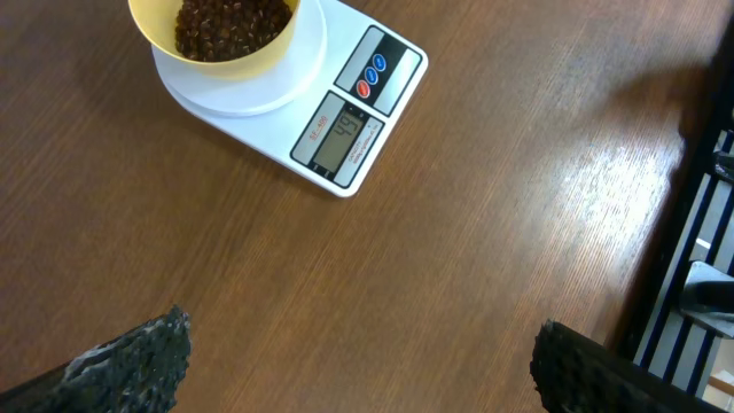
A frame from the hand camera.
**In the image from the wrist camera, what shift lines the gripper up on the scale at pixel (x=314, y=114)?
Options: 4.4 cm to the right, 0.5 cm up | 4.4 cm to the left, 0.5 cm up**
4.4 cm to the left, 0.5 cm up

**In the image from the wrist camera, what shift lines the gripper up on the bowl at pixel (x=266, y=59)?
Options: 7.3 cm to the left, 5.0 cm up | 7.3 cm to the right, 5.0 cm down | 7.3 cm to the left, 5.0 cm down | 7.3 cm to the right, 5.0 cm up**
7.3 cm to the left, 5.0 cm up

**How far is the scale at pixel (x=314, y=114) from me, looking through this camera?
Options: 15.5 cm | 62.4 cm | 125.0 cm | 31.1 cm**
31.1 cm

